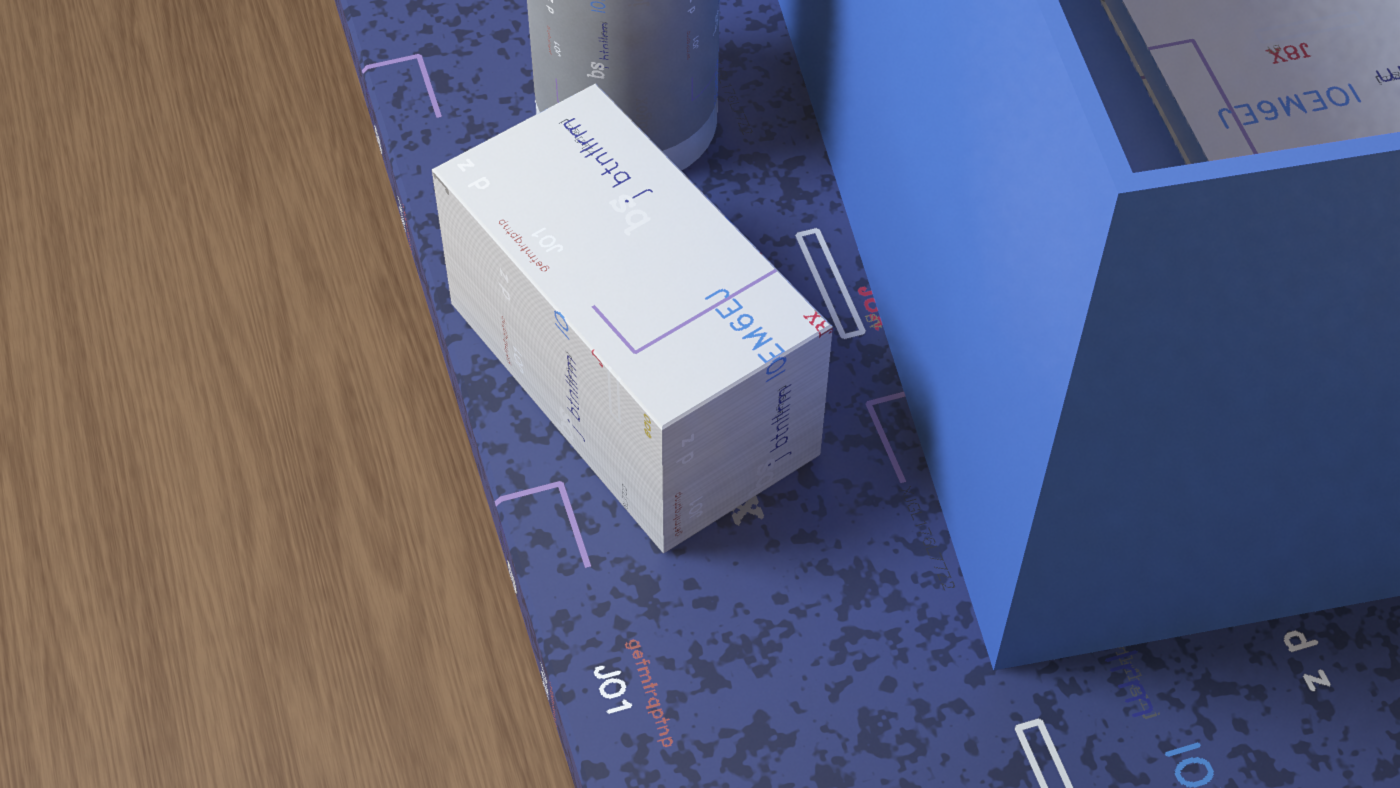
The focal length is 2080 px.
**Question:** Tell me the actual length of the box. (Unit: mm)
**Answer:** 141 millimeters.

